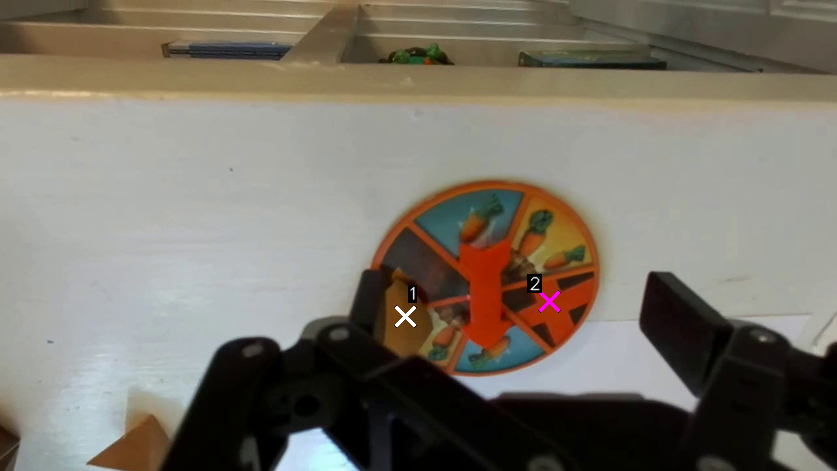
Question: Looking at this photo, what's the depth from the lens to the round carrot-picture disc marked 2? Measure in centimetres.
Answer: 20.8

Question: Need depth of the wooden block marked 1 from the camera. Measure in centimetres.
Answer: 19.0

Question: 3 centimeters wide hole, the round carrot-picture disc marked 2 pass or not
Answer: No

